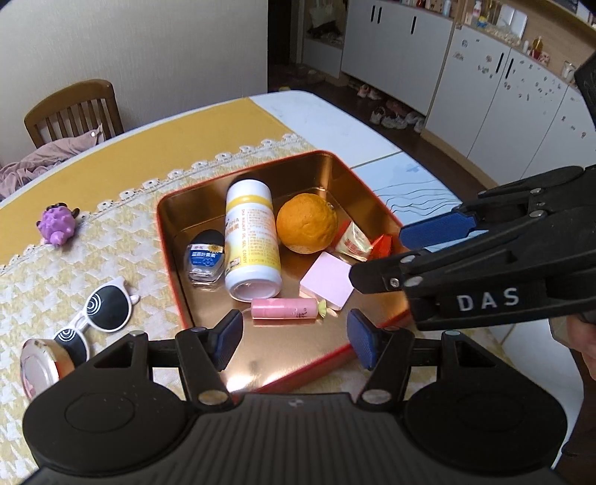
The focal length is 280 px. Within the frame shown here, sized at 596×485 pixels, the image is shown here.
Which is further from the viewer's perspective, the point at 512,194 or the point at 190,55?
the point at 190,55

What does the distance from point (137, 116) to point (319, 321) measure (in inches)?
45.10

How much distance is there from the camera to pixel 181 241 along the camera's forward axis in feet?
0.858

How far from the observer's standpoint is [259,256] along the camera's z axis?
208mm

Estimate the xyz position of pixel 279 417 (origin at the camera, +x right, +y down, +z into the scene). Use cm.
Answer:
(-0.3, 3.7, 5.3)

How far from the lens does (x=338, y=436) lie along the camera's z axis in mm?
47

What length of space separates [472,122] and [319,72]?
1.650 metres

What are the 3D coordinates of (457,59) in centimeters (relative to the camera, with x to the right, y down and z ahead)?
(105.5, -122.5, 126.1)

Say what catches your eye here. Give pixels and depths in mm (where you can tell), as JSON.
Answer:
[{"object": "pink block", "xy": [328, 285], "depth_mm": 233}, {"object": "round compact", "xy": [37, 368]}, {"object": "purple toy", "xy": [56, 224], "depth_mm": 236}, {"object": "red-rimmed gold tin tray", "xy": [175, 261]}, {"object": "small blue-labelled jar", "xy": [205, 259], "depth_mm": 235}, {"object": "pink tube", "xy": [285, 309], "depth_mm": 214}]

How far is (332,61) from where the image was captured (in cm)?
224.1

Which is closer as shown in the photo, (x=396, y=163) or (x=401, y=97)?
(x=396, y=163)

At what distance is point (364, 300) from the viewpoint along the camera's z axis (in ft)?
0.792

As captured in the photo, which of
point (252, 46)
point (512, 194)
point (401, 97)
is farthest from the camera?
point (401, 97)

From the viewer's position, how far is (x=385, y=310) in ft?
0.777

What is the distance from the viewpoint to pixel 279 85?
2186 millimetres

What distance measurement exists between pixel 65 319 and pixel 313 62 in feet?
9.951

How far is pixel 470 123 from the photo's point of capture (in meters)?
1.455

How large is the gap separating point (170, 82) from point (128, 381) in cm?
120.3
